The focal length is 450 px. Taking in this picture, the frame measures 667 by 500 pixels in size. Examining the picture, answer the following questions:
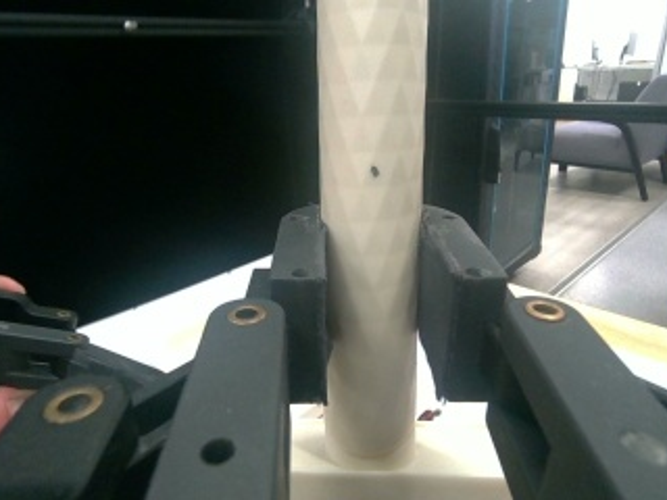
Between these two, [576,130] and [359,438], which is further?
[576,130]

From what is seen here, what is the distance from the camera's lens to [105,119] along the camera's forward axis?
0.96 meters

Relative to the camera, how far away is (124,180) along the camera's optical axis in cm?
100.6

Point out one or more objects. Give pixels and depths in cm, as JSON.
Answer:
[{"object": "brush handle", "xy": [372, 157], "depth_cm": 8.4}]

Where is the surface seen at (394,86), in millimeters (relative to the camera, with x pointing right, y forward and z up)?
(11, 82, 30)

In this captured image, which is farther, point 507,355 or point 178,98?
point 178,98

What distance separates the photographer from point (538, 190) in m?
1.95

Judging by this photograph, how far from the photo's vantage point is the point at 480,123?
146.6cm

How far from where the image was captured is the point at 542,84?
1743mm

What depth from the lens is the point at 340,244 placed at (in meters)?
0.09

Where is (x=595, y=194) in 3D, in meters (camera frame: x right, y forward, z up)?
(1.836, 3.158, 0.388)

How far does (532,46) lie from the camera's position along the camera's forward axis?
1.62 metres

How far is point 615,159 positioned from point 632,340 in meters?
3.06

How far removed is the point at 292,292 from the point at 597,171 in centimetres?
436.2

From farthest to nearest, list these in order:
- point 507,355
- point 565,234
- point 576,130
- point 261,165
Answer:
point 576,130 > point 565,234 > point 261,165 > point 507,355

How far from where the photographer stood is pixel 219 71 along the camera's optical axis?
114.0 cm

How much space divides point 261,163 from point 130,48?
0.41 meters

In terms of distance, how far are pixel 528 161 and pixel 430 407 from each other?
5.540 feet
